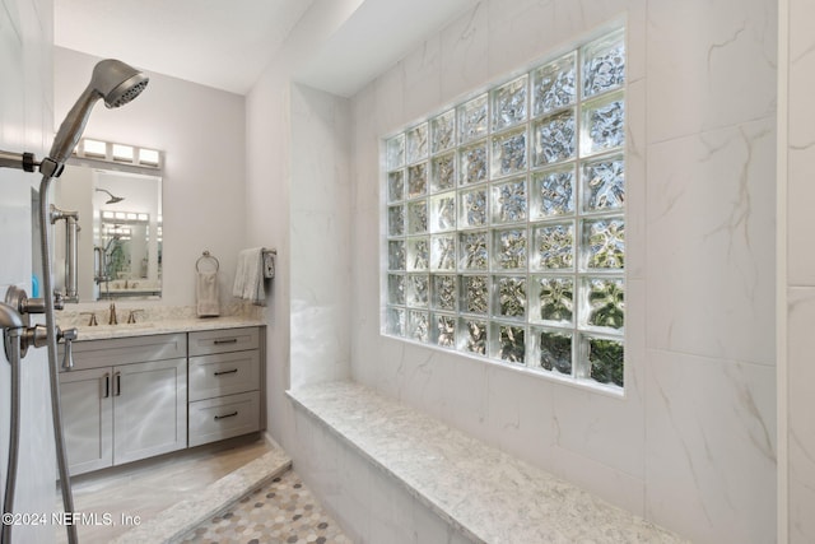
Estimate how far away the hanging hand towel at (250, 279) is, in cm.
253.9
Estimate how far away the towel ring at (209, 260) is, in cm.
296.9
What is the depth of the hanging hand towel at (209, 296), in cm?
286.5
